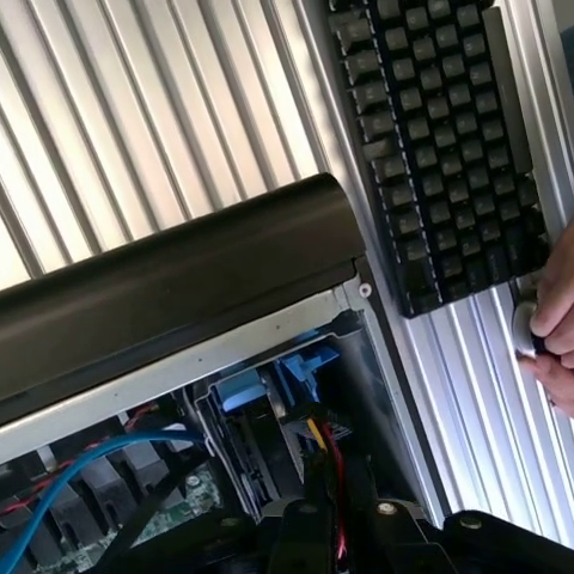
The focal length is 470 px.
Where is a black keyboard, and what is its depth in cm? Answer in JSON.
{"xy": [425, 68], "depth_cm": 31.0}
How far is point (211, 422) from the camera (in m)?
0.177
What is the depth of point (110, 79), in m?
0.296
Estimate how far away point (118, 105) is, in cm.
29.9
